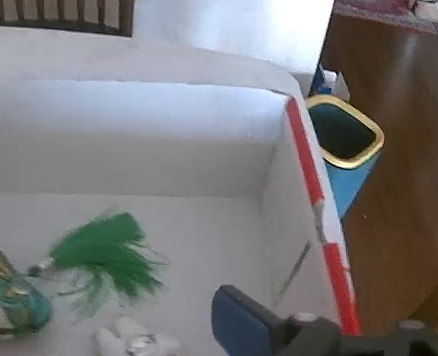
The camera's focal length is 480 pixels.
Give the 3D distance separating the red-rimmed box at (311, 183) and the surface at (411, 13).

about 103.8 in

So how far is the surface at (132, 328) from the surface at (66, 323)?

about 1.9 in

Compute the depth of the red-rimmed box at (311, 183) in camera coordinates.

about 11.3 in

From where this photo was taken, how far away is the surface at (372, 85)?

about 78.1 in

